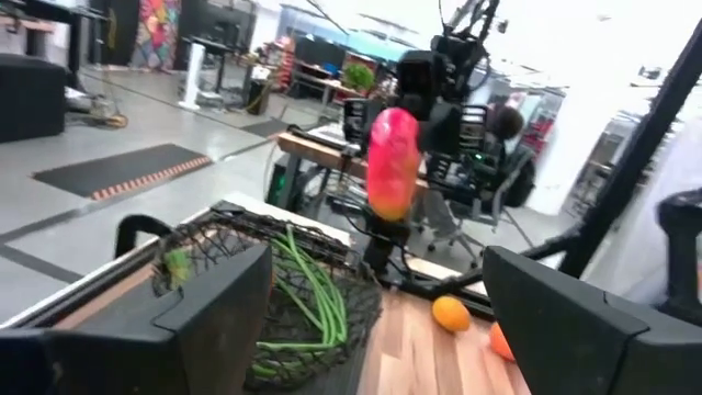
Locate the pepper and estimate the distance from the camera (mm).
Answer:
[394,164], 361 mm

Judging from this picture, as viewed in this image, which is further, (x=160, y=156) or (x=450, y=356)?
(x=160, y=156)

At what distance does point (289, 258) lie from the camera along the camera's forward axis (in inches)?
25.53

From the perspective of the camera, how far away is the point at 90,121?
3.503 metres

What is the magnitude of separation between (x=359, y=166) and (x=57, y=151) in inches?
99.95

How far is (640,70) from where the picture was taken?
14.824 feet

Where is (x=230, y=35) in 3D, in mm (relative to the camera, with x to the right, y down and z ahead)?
(-1864, -2508, 5373)

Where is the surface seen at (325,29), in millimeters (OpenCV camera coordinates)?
(-425, -2595, 5358)

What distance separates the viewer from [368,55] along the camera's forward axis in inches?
210.23

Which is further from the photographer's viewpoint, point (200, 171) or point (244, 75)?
point (244, 75)

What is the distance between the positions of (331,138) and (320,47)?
4.005 meters

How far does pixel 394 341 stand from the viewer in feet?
1.928

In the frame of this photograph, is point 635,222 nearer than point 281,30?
Yes

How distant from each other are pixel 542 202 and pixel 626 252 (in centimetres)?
255.7

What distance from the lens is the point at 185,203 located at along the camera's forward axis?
2.623 metres

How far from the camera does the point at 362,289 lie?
683 millimetres

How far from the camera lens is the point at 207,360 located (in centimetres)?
6.8

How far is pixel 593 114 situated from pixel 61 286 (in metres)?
5.823
